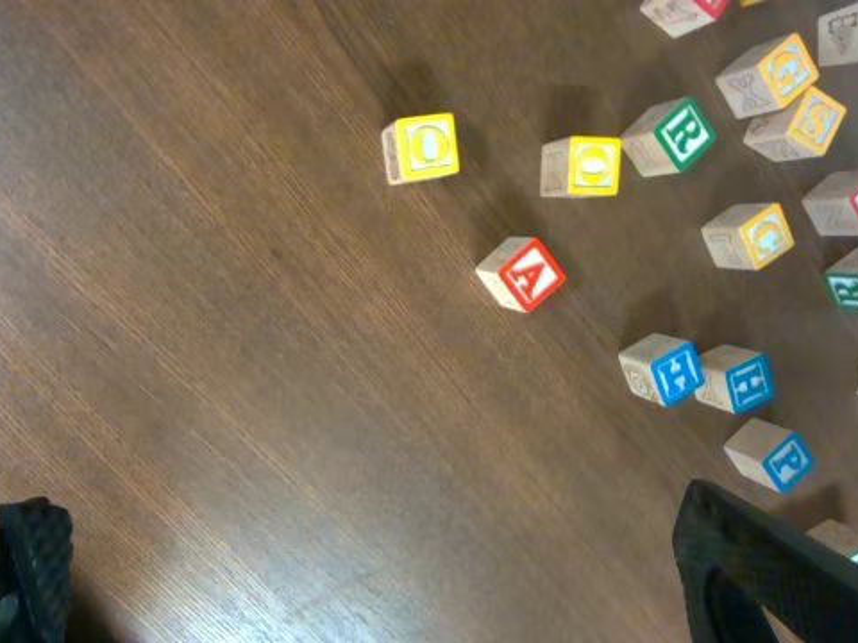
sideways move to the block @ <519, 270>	8.8cm right
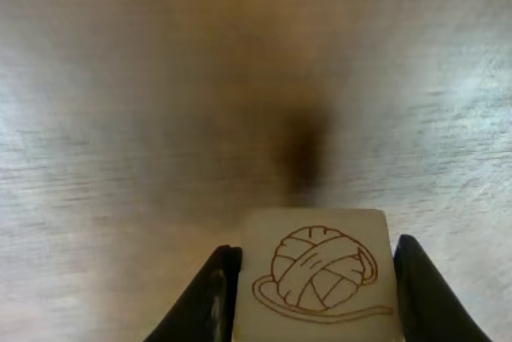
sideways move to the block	0.3cm right
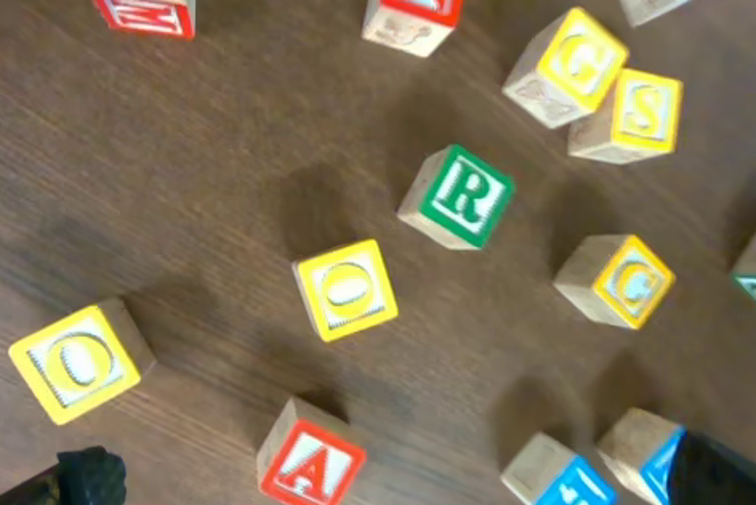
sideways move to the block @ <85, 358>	9.6cm left
